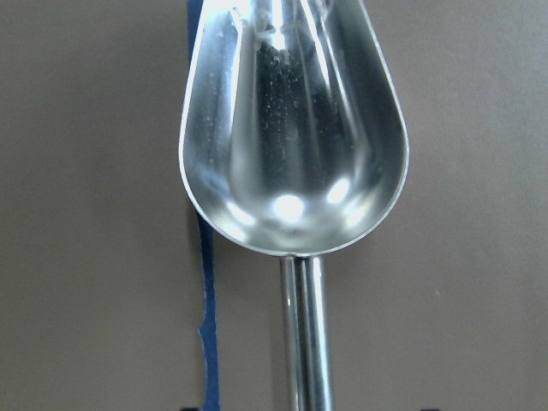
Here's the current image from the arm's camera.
Is the spot at column 215, row 92 more distant from the camera than 31 cm? Return a boolean. Answer: false
In this picture, how far from the camera is the spot at column 400, row 25? Measure in centimeters. Answer: 21.6
Report the depth value at the spot at column 182, row 216. Measure in centimeters. Answer: 21.1
I'd like to know the distance between the spot at column 320, row 335 and the spot at column 245, row 190. Measure in centimeters. Answer: 8.3
Find the distance between the spot at column 531, row 31 and the camera. Measure in centimeters. Answer: 21.6
I'd like the distance from the camera to the spot at column 123, row 128. Measure in centimeters. Answer: 21.3
Can you tell if the spot at column 245, row 190 is more than 40 cm away from the camera? Return a boolean. Answer: false
